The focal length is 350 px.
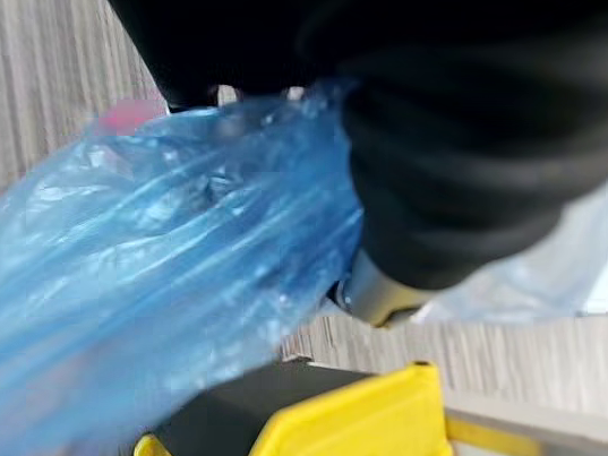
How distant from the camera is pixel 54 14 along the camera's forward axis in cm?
63.2

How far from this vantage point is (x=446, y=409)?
442 millimetres

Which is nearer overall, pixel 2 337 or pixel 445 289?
pixel 445 289

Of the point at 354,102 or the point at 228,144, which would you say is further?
the point at 228,144

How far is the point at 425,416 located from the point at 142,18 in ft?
1.485

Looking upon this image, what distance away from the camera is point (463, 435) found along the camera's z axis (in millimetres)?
438

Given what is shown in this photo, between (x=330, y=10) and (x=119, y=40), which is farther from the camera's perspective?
(x=119, y=40)

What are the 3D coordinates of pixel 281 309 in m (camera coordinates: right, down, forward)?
(-0.007, 0.025, 0.108)

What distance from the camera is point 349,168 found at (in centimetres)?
6.8

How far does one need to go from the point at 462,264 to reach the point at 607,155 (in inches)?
1.02

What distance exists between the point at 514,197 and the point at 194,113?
102mm

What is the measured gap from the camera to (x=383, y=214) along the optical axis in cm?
6.3

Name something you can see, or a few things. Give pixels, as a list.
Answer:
- blue bag [134, 283]

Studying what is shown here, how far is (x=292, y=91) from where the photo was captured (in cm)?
11.5

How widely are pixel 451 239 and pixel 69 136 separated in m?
0.706

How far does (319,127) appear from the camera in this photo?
115mm

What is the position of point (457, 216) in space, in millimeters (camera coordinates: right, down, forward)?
(25, -2, 56)

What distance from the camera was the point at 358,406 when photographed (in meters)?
0.344
